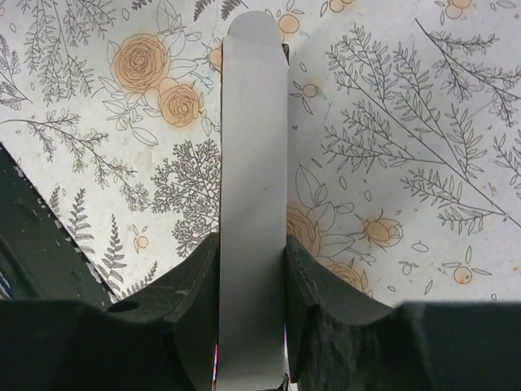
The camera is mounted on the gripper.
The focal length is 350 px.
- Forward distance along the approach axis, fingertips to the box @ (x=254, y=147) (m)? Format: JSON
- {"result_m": 0.012}
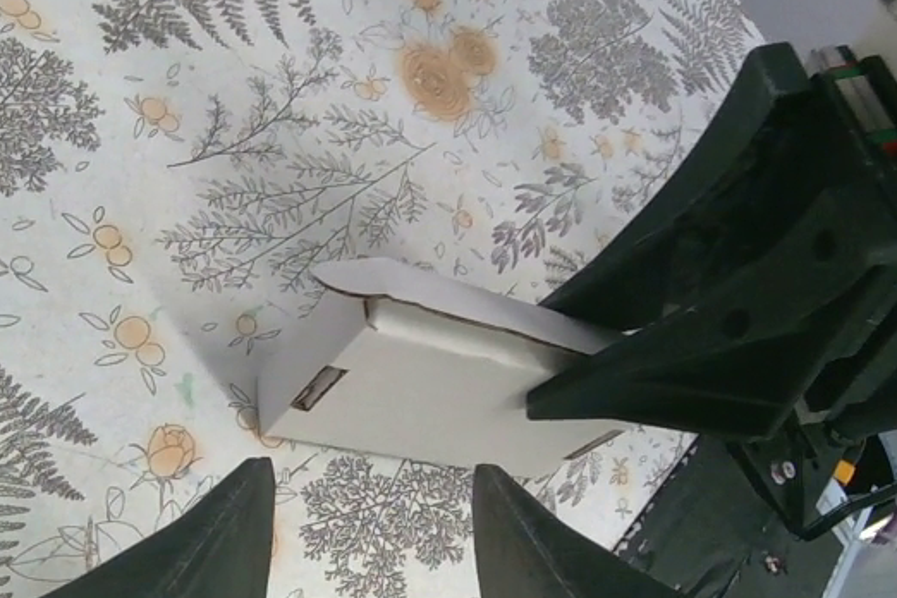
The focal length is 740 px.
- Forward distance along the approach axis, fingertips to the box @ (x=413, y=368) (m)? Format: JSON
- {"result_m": 0.073}
